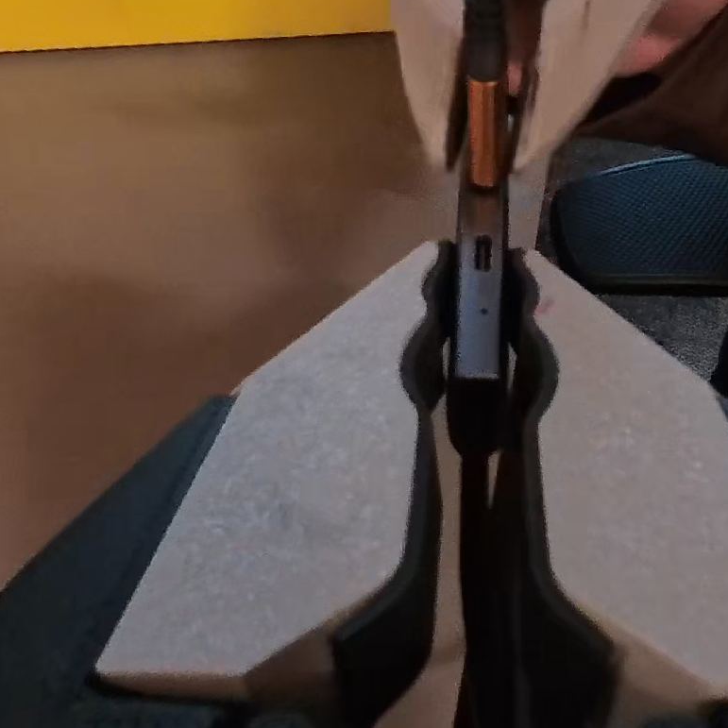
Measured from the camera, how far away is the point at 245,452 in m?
0.09

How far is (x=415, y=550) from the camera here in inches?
3.00

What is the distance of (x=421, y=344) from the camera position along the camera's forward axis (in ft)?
0.34

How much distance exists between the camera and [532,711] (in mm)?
214

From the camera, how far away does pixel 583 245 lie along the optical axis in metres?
0.38

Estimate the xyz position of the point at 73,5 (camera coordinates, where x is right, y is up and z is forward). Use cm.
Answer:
(-11.0, 14.2, 31.3)

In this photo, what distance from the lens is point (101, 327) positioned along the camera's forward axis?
0.27 metres

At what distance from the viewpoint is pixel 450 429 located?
0.387 ft

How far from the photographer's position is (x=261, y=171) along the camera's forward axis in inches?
12.11

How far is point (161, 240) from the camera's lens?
29.1 centimetres
